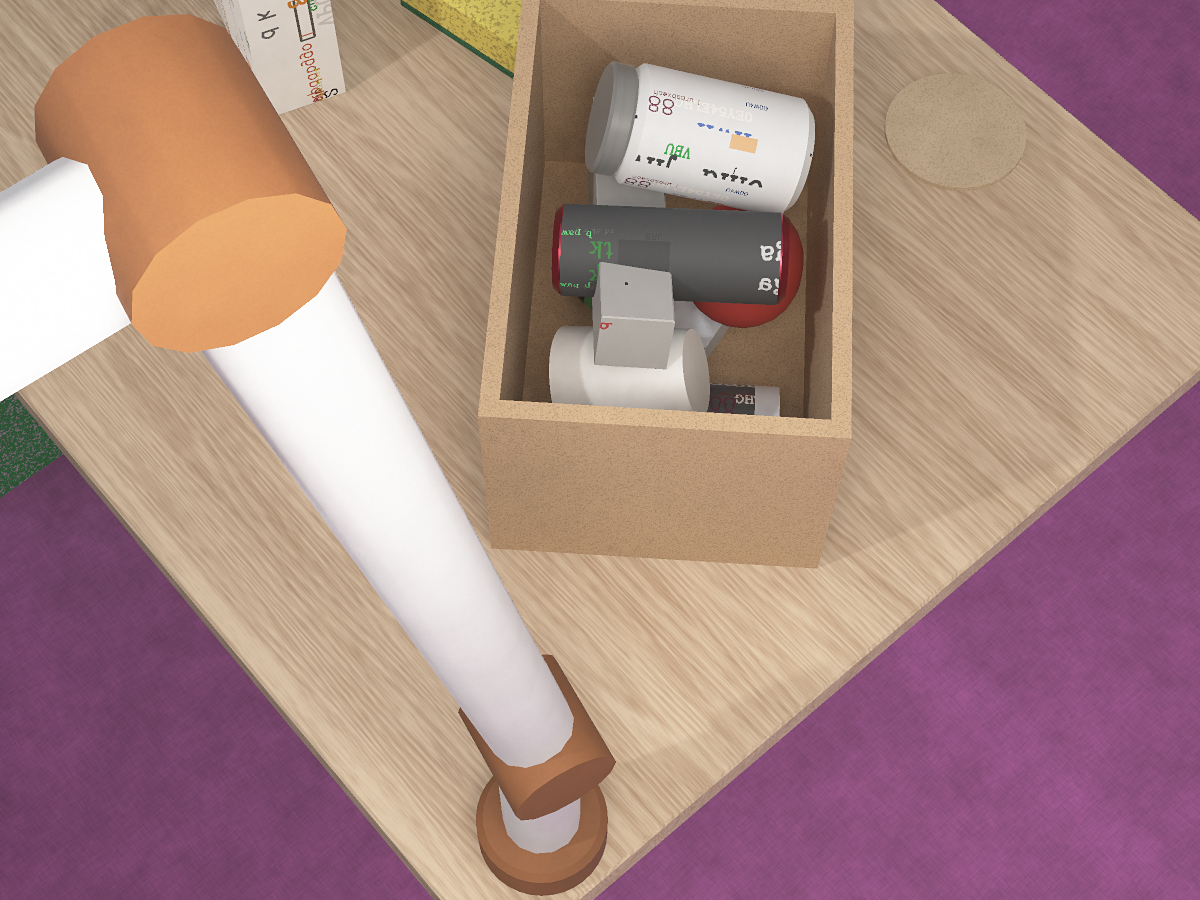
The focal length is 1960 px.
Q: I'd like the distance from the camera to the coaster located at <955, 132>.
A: 4.4 feet, roughly.
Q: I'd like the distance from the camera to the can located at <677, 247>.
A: 3.6 feet, roughly.
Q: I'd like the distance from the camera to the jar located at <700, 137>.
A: 3.6 feet, roughly.
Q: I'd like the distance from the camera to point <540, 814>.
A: 3.2 feet, roughly.
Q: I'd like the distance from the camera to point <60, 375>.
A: 4.1 feet, roughly.
